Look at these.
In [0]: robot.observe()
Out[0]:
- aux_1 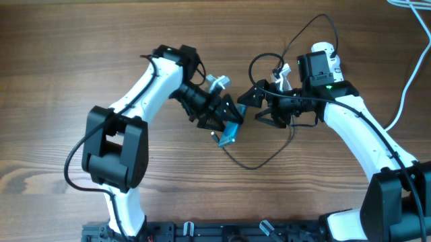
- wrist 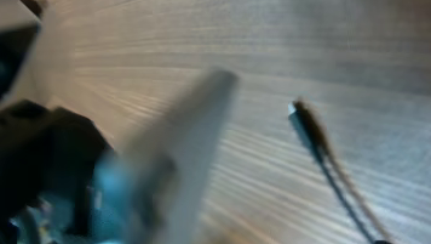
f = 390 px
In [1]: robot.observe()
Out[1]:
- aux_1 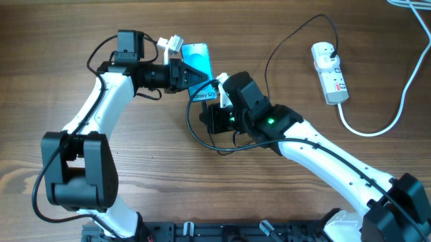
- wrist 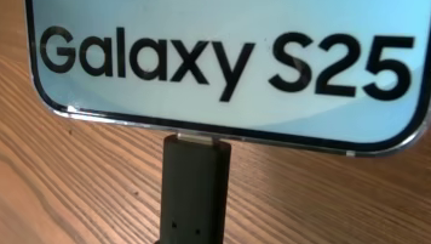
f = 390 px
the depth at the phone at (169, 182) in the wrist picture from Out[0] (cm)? 10.0 centimetres
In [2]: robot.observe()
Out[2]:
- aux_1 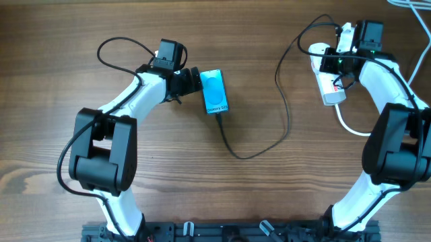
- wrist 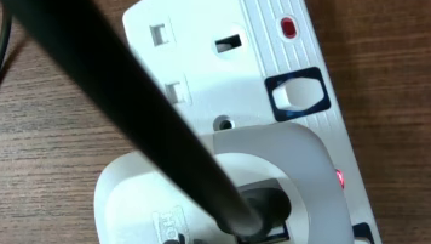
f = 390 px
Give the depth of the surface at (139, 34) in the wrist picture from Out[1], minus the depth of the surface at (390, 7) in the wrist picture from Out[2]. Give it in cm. -8.7 centimetres
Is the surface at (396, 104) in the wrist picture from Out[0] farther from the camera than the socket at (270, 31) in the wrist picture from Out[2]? Yes
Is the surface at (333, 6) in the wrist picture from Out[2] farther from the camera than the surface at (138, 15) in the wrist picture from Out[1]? Yes
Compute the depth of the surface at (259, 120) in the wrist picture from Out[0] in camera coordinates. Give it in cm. 28.4 centimetres
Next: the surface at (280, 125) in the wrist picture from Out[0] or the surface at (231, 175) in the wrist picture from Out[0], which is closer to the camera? The surface at (280, 125) in the wrist picture from Out[0]
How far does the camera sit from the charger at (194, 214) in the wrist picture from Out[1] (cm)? 7.5 centimetres
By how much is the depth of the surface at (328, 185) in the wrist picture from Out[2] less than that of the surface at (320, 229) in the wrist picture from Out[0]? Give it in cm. 17.5 centimetres
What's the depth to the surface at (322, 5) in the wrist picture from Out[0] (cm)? 21.0 centimetres
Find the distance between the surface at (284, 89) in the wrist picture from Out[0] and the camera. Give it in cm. 25.3 centimetres
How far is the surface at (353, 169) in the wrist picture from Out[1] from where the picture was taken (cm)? 22.7 centimetres
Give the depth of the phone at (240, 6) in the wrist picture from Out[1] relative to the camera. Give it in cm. 5.9 centimetres
